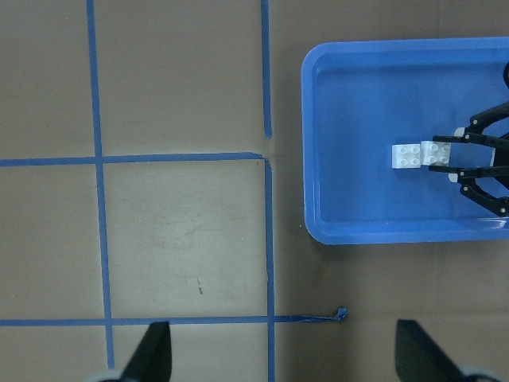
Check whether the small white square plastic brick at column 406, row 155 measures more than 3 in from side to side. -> No.
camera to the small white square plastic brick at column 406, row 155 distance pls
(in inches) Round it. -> 20
